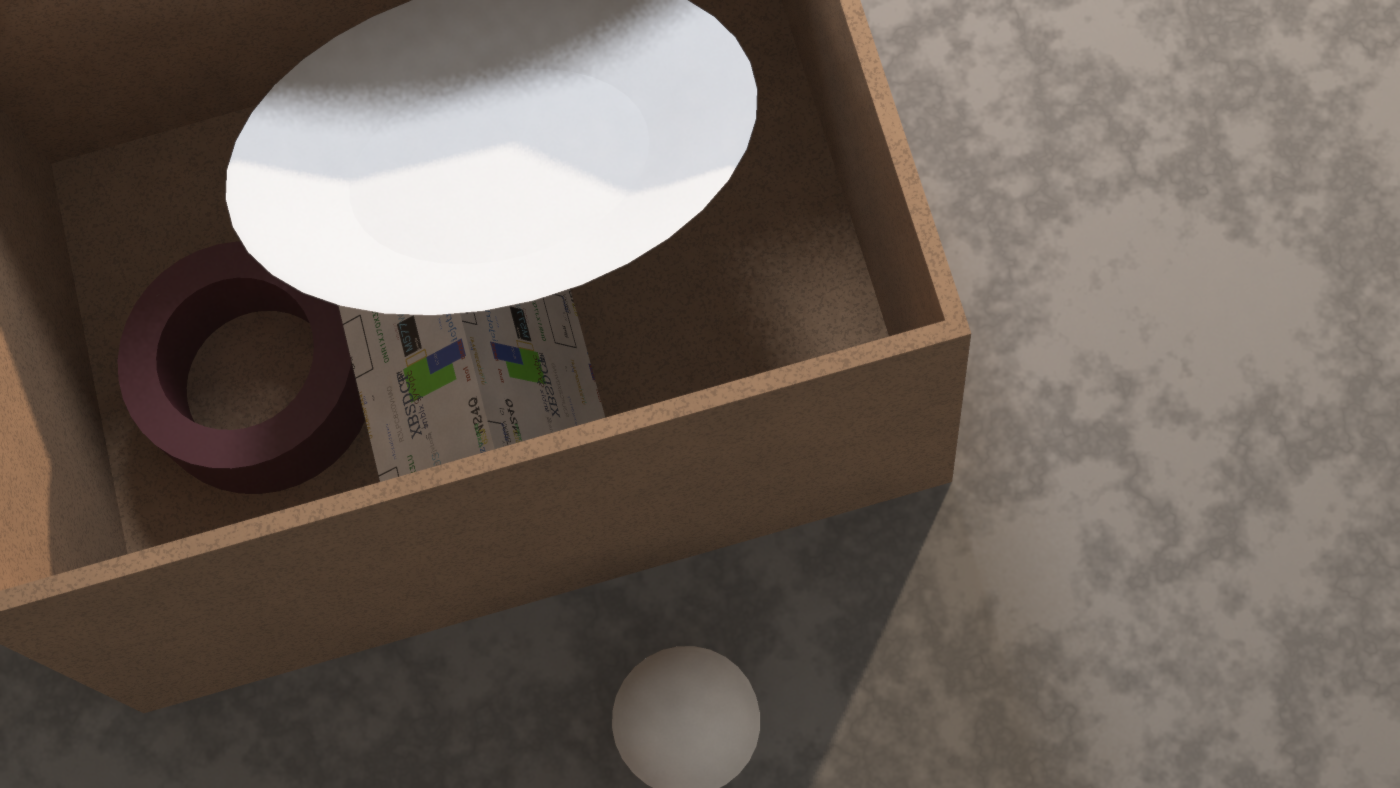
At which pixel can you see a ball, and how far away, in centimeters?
(686, 719), 94.4 centimeters

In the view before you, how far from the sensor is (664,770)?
95.1 centimetres

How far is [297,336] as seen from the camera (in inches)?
42.50

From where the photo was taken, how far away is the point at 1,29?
38.95 inches

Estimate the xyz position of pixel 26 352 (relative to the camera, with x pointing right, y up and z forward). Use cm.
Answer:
(-30.5, 1.9, 98.2)

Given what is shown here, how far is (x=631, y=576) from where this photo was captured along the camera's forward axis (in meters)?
1.033

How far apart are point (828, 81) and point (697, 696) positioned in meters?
0.287

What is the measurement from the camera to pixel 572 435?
82.6 cm

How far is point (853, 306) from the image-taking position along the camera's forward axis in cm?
106.1

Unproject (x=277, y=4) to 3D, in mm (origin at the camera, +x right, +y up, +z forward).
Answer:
(-201, 185, 1033)

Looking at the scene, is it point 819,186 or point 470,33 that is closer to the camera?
point 470,33

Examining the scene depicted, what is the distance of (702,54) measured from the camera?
95.6 centimetres

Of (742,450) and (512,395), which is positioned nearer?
(742,450)

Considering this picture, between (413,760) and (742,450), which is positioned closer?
(742,450)

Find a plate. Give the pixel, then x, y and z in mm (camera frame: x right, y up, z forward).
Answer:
[489, 149], at (-92, 107, 952)

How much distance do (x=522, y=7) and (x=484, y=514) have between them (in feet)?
0.859

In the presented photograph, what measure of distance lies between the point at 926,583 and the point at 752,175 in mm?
224

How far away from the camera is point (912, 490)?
103.0 cm

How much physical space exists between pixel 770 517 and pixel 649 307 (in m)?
0.132
